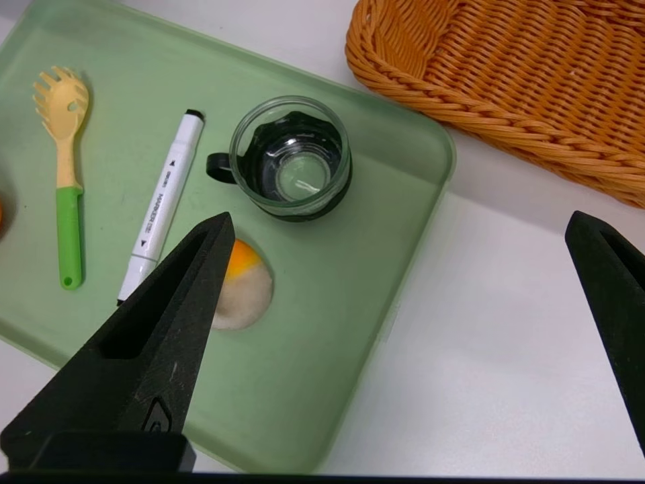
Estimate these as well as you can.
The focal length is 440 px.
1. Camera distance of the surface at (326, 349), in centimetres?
29.5 cm
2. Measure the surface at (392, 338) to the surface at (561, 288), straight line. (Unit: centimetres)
12.0 cm
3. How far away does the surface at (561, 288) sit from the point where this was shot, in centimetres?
28.1 cm
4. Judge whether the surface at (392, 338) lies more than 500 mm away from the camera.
no
